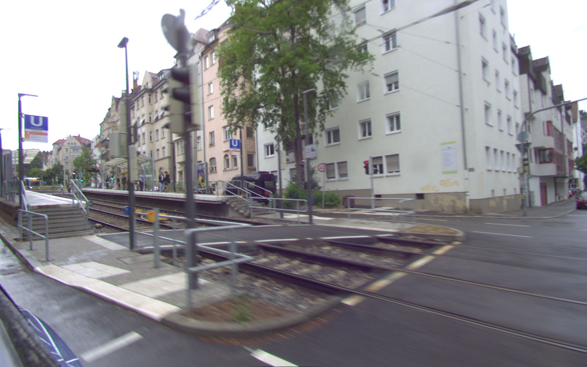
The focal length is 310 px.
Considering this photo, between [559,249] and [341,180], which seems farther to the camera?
[341,180]

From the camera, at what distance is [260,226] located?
12670 mm

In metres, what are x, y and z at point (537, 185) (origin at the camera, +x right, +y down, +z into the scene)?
(25.10, 0.33, 30.80)

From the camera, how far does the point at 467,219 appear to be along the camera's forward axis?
15.1 meters

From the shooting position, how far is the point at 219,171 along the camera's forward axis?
37.6 m

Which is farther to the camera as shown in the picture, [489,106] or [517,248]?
[489,106]

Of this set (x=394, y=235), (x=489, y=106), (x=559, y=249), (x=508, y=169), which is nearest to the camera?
(x=559, y=249)

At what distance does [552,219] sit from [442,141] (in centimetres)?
678

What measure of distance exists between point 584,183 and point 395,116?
7398 cm

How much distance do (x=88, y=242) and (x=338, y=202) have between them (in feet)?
49.0

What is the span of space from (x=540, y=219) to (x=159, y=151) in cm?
5081

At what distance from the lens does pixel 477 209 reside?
1711cm

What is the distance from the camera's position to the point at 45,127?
11.8 metres

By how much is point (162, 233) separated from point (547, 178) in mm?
42134

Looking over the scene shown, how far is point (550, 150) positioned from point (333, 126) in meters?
23.9

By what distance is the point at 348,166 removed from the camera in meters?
23.5

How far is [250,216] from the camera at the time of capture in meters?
15.1

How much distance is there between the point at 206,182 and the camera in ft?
69.3

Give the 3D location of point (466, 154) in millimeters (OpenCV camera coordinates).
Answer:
(10191, -1546, 17478)

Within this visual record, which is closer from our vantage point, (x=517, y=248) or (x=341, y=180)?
(x=517, y=248)

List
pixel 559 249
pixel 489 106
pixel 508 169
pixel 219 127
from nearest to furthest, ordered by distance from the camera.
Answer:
pixel 559 249, pixel 489 106, pixel 508 169, pixel 219 127

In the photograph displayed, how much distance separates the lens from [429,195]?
747 inches

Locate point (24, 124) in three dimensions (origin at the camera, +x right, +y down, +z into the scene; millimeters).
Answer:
(-9806, -2080, 11300)
